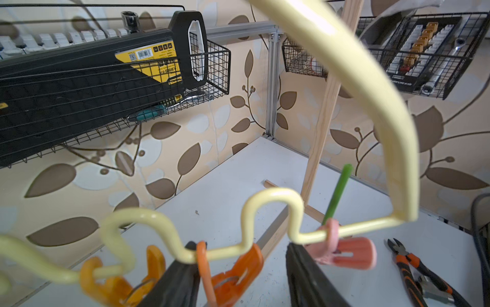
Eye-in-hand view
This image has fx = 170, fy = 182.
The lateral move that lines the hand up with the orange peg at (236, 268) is 5 millimetres left.
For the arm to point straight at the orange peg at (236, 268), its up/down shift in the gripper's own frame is 12 millimetres down.
